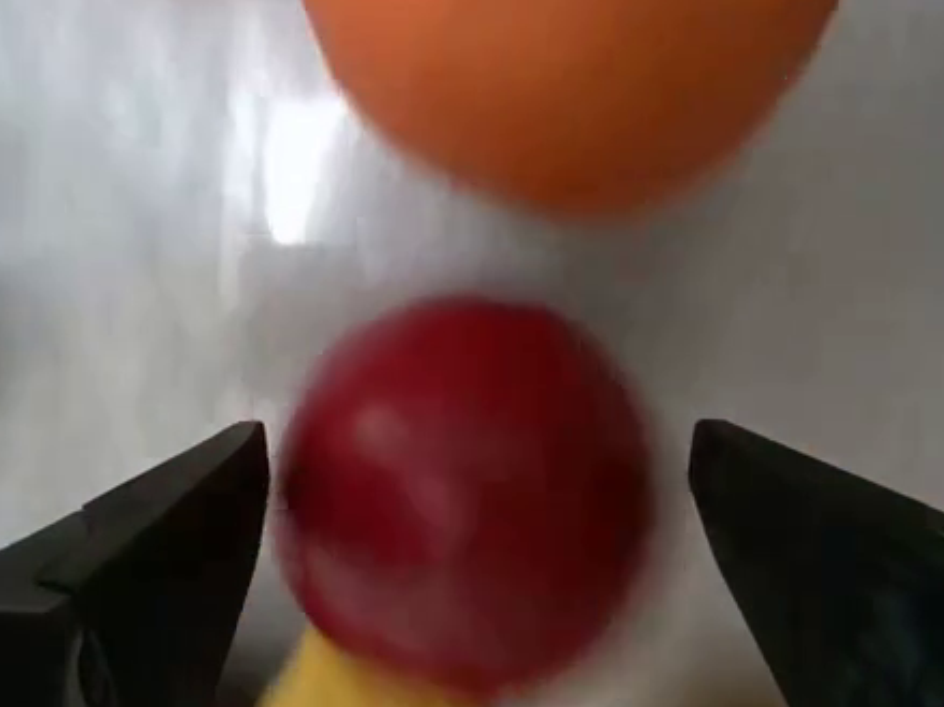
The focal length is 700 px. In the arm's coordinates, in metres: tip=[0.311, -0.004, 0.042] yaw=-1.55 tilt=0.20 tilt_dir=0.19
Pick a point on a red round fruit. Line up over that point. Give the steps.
Red round fruit: at (461, 488)
Spot straight below the gripper: (479, 457)
Gap right in the image ≈ -0.003 m
Gap up in the image ≈ -0.003 m
Image right, in the arm's axes = (cos(yaw), sin(yaw)) = (cos(-1.55), sin(-1.55)) = (0.021, -1.000)
Image up, in the arm's axes = (-sin(yaw), cos(yaw)) = (1.000, 0.021)
Move = gap right × image right + gap up × image up = -0.003 × (0.021, -1.000) + (-0.003) × (1.000, 0.021) = (-0.003, 0.003) m
Goal = tip + move = (0.311, -0.004) + (-0.003, 0.003) = (0.308, -0.001) m
Length of the move = √((-0.003)² + 0.003²) = 0.004 m
Lined up already (within 0.02 m)? 0.004 < 0.02, so yes
